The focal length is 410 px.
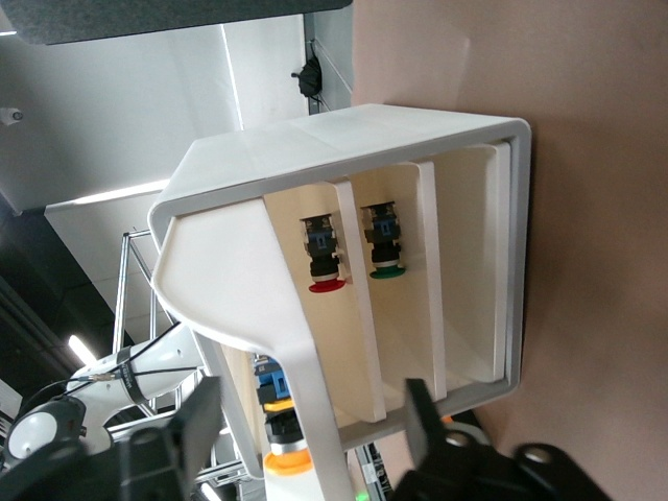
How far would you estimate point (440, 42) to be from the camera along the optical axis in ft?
1.384

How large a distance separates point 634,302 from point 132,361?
2.177ft

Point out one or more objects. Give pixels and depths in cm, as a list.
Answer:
- green-capped button (386, 251): 42.4 cm
- red-capped button (327, 260): 41.6 cm

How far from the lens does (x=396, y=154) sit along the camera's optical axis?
29.4 cm

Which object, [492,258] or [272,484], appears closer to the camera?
[272,484]

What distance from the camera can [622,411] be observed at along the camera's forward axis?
0.978 feet

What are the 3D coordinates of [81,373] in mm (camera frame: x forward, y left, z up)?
(654, 417, -193)

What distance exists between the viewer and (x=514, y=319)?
38.9 centimetres

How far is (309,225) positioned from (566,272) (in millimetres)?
230

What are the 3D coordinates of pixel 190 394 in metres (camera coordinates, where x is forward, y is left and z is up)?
(0.143, 0.052, -0.049)

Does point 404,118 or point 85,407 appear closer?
point 404,118

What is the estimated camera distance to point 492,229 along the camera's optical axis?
36.3cm

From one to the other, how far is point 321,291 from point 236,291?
256mm

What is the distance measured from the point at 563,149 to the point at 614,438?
8.93 inches

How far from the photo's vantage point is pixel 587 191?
0.285 m

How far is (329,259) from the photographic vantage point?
1.364 ft

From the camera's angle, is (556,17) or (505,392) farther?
(505,392)

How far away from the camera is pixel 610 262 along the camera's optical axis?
280mm
